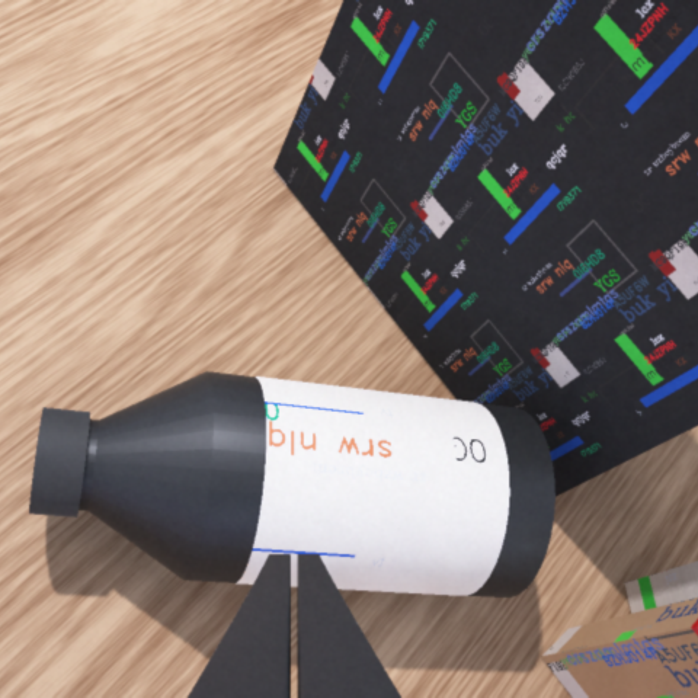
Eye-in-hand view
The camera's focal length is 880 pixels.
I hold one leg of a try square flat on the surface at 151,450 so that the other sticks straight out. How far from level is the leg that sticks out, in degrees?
approximately 59 deg
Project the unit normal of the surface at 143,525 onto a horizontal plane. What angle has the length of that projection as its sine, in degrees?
approximately 66 deg
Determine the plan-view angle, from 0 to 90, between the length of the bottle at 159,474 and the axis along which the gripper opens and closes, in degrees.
approximately 1 deg
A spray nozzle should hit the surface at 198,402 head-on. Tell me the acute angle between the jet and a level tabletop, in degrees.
approximately 49 deg
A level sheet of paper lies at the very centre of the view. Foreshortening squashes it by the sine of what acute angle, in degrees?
approximately 59 deg
